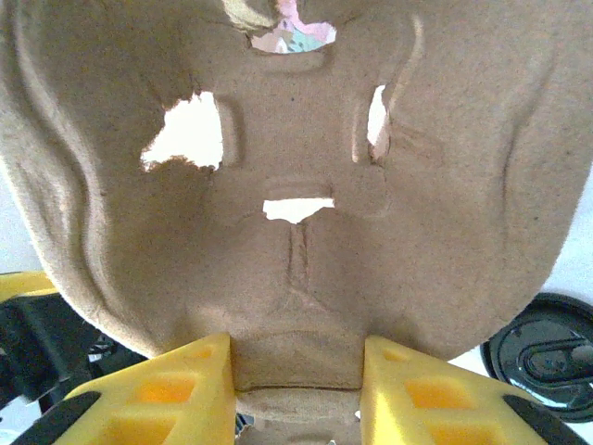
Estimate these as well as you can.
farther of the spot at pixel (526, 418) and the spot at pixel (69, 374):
the spot at pixel (69, 374)
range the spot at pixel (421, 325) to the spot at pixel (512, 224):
31 mm
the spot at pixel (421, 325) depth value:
86 mm
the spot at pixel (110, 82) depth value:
74 mm
